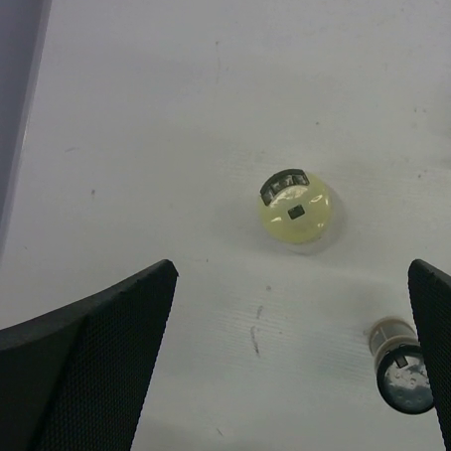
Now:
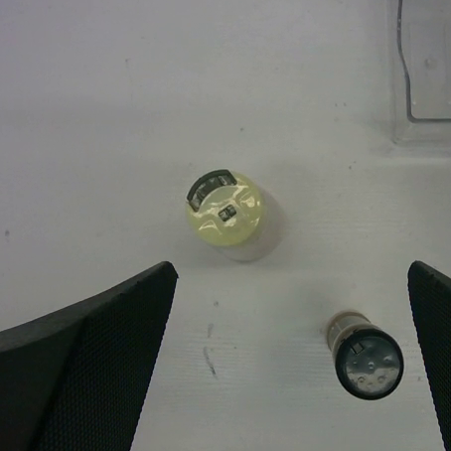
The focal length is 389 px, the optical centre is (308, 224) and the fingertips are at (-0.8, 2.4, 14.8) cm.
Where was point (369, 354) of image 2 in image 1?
[411, 370]
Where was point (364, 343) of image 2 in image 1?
[408, 358]
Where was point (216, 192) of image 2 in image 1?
[288, 190]
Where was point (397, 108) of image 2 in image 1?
out of view
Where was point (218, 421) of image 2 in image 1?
[255, 397]
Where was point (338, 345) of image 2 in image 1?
[382, 354]
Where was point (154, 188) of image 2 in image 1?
[226, 170]
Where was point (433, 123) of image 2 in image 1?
out of view
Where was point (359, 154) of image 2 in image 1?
[431, 163]
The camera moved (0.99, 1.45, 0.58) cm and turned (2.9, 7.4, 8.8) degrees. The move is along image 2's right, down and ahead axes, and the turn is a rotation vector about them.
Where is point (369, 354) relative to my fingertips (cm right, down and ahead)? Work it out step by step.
In image 1: (411, 370)
Lens distortion: small
Corrected for the turn = (411, 370) rotated by (-2.9, -7.4, -8.8) degrees = (383, 375)
Disparity in y = 375 − 354 = 21 px
Pixels from centre = 375 − 224 = 151 px
Depth = (focal length × move down − pixels from centre × move ahead) / disparity = (389 × 1.45 − 151 × 0.58) / 21 = (564.05 − 87.58) / 21 = 476.47 / 21 = 22.7 cm
Right of the camera = (x − centre x) × depth / focal length = (369 − 308) × 22.7 / 389 = 3.6 cm
Down from the camera = (y − centre y) × depth / focal length = (354 − 224) × 22.7 / 389 = 7.6 cm
From the fingertips = (right, down, depth) − fingertips = (3.6, 7.6, 22.7) − (-0.8, 2.4, 14.8) = (4.4, 5.2, 7.9) cm
Would closing now pinch that exact spot? no
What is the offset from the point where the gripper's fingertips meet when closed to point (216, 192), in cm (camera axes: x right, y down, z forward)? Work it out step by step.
In image 1: (288, 190)
Lens distortion: small
Corrected for the turn = (288, 190) rotated by (-2.9, -7.4, -8.8) degrees = (234, 217)
Disparity in y = 217 − 192 = 25 px
Pixels from centre = 217 − 224 = -7 px
Depth = (focal length × move down − pixels from centre × move ahead) / disparity = (389 × 1.45 − (-7) × 0.58) / 25 = (564.05 − (-4.06)) / 25 = 568.11 / 25 = 22.7 cm
Right of the camera = (x − centre x) × depth / focal length = (216 − 308) × 22.7 / 389 = -5.4 cm
Down from the camera = (y − centre y) × depth / focal length = (192 − 224) × 22.7 / 389 = -1.9 cm
From the fingertips = (right, down, depth) − fingertips = (-5.4, -1.9, 22.7) − (-0.8, 2.4, 14.8) = (-4.6, -4.3, 7.9) cm
Would closing now pinch that exact spot? no
